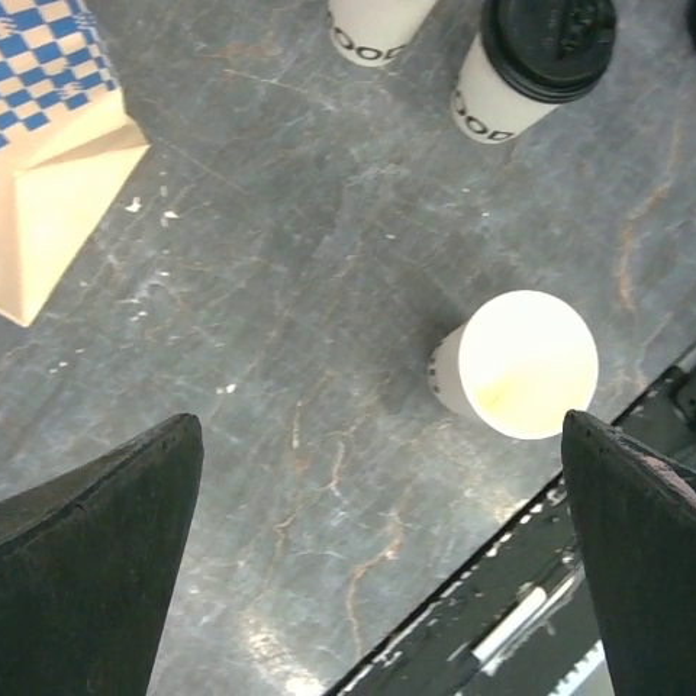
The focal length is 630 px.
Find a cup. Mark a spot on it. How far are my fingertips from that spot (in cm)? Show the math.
Where the fingertips would meet: at (378, 428), depth ≈ 14.9 cm
Cup: at (515, 361), depth ≈ 41.4 cm
Ahead = object depth - fingertip depth = 41.4 - 14.9 = 26.5 cm
Right of the fingertips ≈ 8.7 cm
Down from the fingertips ≈ -1.1 cm
Straight-line distance = √(ahead² + right² + down²) = √(26.5² + 8.7² + (-1.1)²) = 27.9 cm
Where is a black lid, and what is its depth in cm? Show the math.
Location: (550, 36)
Edge pixels: (486, 51), (612, 51)
Apparent size = 612 - 486 = 126 px
True size ≈ 8.0 cm
Depth = focal length × true size / apparent size = 630 × 8.0 / 126 = 40.0 cm
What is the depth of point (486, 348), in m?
0.415
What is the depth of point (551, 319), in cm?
38.5
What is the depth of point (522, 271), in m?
0.497
